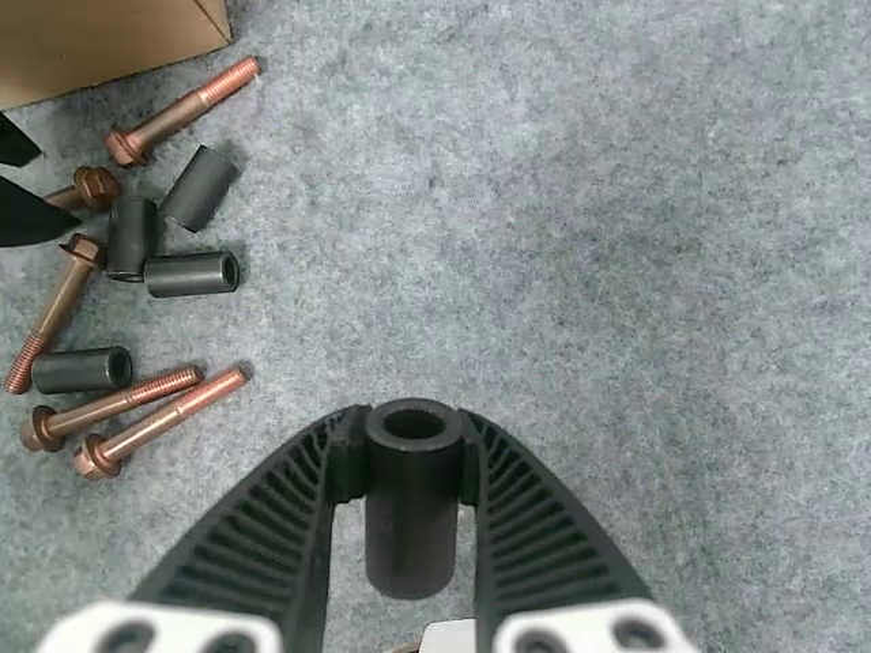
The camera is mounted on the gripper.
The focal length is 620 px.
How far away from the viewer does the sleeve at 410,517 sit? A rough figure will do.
12 centimeters.
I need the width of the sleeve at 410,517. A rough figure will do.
2 centimeters.
